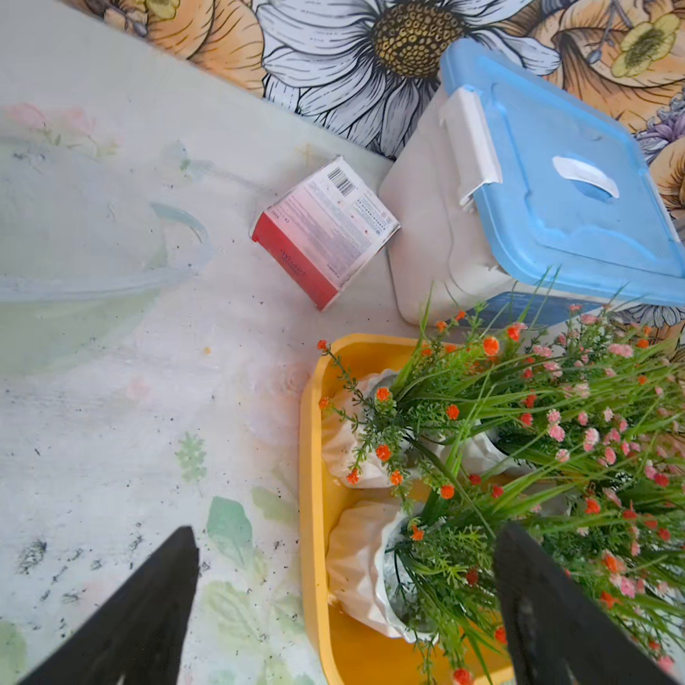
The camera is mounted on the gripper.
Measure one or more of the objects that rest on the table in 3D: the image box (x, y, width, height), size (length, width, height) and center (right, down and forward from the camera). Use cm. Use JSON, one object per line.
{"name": "red and white box", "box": [252, 156, 148, 155], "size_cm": [13.0, 10.2, 4.4], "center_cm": [-1.8, -10.9, 41.3]}

